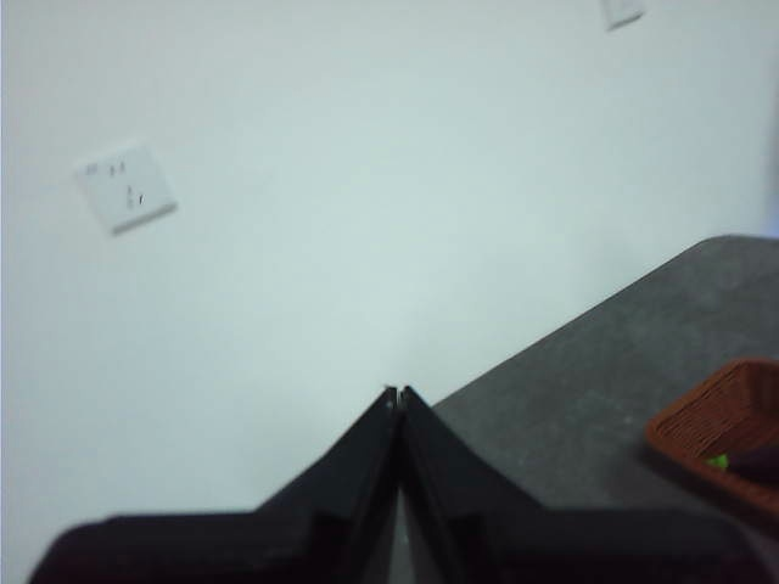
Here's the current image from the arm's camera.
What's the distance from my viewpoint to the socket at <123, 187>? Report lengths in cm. about 70.2 centimeters
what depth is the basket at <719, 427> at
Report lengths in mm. about 664 millimeters
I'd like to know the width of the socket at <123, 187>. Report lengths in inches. about 3.8 inches
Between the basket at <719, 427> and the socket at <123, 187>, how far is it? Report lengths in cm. about 78.9 centimeters
